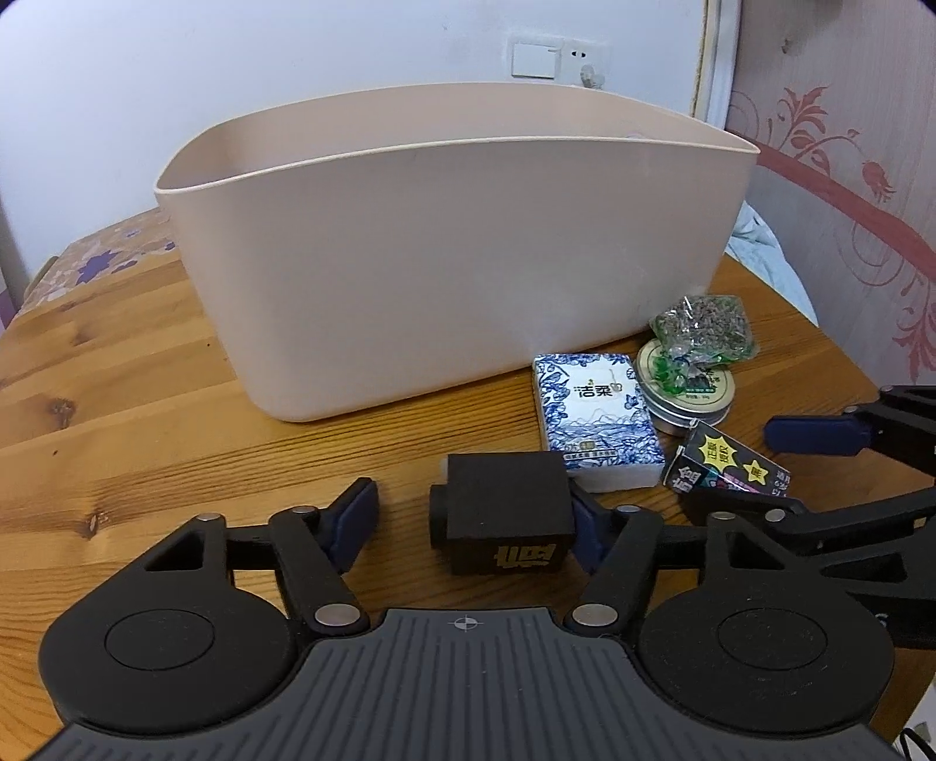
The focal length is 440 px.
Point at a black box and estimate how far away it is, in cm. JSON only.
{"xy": [502, 516], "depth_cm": 12.1}
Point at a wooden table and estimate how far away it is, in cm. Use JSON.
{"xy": [117, 410], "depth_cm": 19.5}
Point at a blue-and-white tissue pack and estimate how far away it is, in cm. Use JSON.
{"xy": [591, 416], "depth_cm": 16.9}
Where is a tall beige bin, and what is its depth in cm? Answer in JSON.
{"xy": [444, 245], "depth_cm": 13.9}
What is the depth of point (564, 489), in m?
0.127
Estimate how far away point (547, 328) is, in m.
0.192
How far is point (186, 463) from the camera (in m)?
0.173
